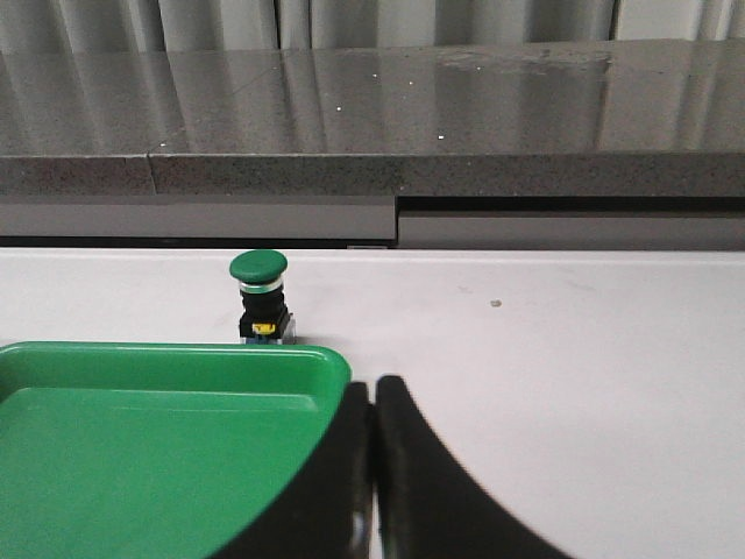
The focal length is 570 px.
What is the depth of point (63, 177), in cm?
53.8
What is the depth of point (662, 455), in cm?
32.5
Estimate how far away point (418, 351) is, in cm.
41.5
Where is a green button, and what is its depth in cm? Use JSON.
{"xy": [257, 267], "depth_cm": 37.6}
